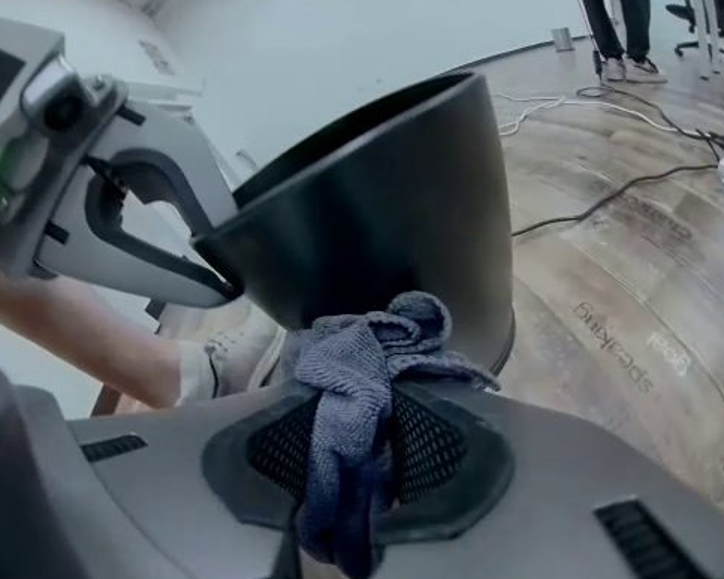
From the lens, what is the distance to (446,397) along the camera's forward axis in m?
0.080

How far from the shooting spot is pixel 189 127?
80mm

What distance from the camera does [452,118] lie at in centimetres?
6.1

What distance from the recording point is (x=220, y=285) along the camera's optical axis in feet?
0.343

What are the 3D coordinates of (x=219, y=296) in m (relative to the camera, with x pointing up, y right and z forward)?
(-0.005, -0.072, 0.104)

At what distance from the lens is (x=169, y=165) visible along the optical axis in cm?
8.0

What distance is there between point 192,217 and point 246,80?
328.7 centimetres

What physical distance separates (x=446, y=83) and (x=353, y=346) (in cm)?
19.9

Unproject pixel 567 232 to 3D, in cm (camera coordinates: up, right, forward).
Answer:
(7.5, 30.4, 25.7)

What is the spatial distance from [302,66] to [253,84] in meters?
0.646

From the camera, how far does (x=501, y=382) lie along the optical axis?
20.6 centimetres

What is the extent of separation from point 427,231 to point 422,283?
2.5 centimetres

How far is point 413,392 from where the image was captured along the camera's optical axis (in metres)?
0.087

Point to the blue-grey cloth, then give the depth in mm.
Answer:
(367, 361), 92 mm

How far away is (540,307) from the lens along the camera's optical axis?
0.227 metres

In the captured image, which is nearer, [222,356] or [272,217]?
[272,217]

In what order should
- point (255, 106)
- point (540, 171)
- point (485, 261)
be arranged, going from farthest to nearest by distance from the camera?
point (255, 106) → point (540, 171) → point (485, 261)

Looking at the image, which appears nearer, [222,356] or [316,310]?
[316,310]
